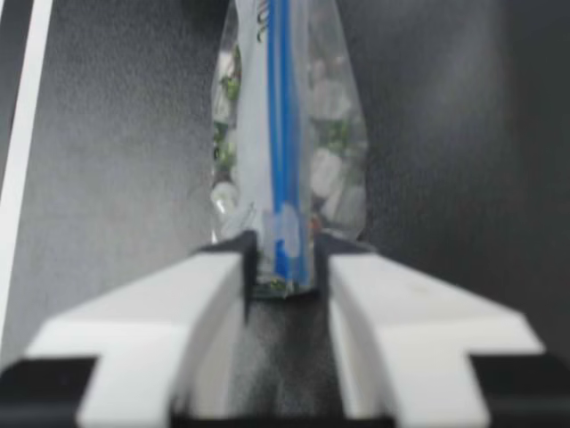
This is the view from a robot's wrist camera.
measured depth of the spot at (410,33): 34.5 cm
the spot at (212,218) → the spot at (64,49) length: 13.1 cm
the spot at (448,58) range from camera: 34.3 cm
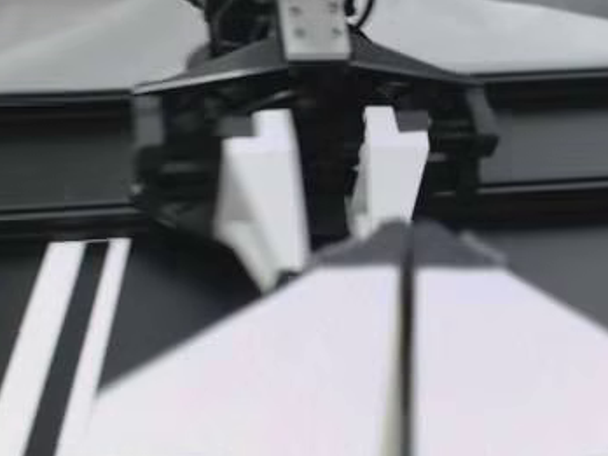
measured depth of the spot at (51,189): 74.3 cm
the spot at (158,65) → the spot at (137,287) length: 29.8 cm
the spot at (137,287) range from camera: 64.3 cm
